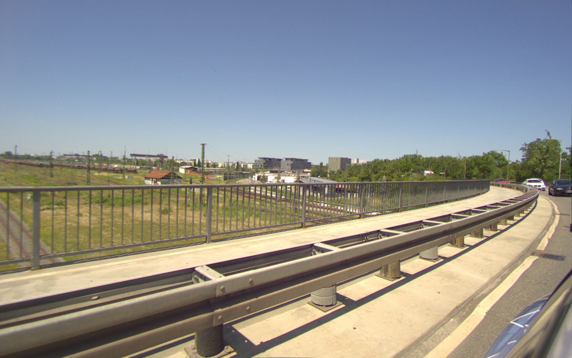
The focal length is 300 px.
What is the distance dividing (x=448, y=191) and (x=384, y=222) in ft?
25.0

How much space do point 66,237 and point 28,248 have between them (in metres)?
4.00

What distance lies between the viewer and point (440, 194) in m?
12.6

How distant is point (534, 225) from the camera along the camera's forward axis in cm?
837

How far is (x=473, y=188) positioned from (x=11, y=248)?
147ft

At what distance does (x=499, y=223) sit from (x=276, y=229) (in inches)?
1568

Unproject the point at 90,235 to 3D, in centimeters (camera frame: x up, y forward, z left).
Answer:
(-739, 3785, 2451)

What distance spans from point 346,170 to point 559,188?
41.0m

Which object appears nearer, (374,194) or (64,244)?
(374,194)

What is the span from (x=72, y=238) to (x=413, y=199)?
132ft

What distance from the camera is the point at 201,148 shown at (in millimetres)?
66258

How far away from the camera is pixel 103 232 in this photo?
130 ft

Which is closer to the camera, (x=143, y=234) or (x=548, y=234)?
(x=548, y=234)

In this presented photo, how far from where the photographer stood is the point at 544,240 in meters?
6.75

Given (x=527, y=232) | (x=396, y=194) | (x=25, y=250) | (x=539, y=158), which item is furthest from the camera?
(x=539, y=158)

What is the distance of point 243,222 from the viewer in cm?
5009

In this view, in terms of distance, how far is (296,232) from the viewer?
146 feet

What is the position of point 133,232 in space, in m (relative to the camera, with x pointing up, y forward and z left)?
(-7.60, 41.21, 20.67)

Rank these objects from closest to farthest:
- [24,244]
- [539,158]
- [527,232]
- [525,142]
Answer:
[527,232] < [24,244] < [539,158] < [525,142]

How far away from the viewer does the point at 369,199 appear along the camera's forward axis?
8.49 m

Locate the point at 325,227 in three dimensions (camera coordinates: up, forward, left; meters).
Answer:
(-7.87, 46.43, -6.75)

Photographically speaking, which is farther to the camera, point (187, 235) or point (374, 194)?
point (187, 235)

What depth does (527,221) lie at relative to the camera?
355 inches
